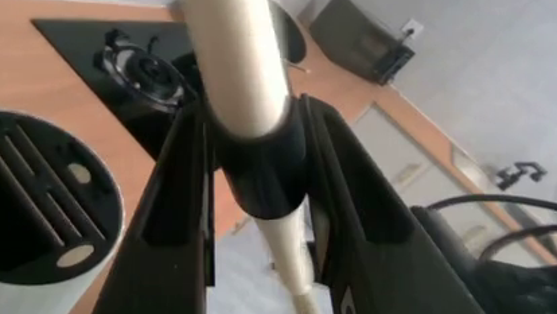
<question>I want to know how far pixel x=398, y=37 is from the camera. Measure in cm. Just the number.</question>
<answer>181.2</answer>
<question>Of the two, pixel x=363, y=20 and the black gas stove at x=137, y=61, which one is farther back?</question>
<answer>pixel x=363, y=20</answer>
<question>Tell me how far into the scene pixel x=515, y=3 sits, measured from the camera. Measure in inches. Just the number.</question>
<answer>66.6</answer>
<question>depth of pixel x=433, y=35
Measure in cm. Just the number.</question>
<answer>179.3</answer>
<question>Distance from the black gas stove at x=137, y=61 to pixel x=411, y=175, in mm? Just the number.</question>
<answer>1076</answer>
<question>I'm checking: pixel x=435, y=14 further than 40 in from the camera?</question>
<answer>yes</answer>
